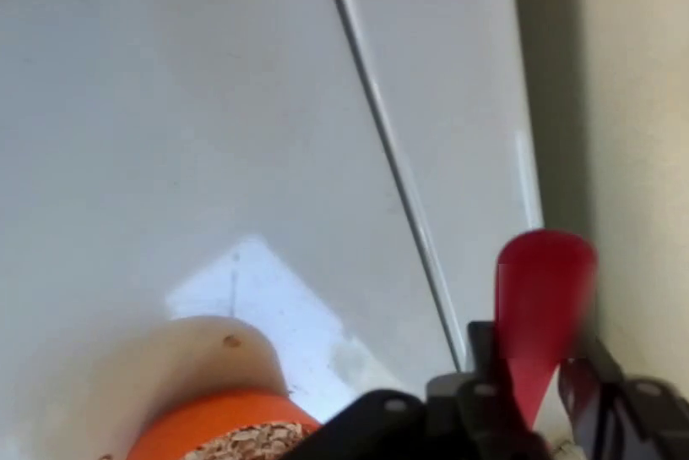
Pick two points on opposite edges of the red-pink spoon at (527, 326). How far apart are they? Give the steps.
True size ≈ 2.0 cm
Edges: (494, 323), (578, 332)
Size in the image = sqrt((578 - 494)^2 + (332 - 323)^2) = 84 px
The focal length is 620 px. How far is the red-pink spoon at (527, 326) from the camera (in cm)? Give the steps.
Distance from the camera = focal length * true size / size in the image = 620 * 2.0 / 84 = 14.8 cm
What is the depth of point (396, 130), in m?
0.30
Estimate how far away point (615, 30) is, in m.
0.34
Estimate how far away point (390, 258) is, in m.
0.35
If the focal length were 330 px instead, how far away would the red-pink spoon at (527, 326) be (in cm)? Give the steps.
Distance from the camera = focal length * true size / size in the image = 330 * 2.0 / 84 = 7.9 cm
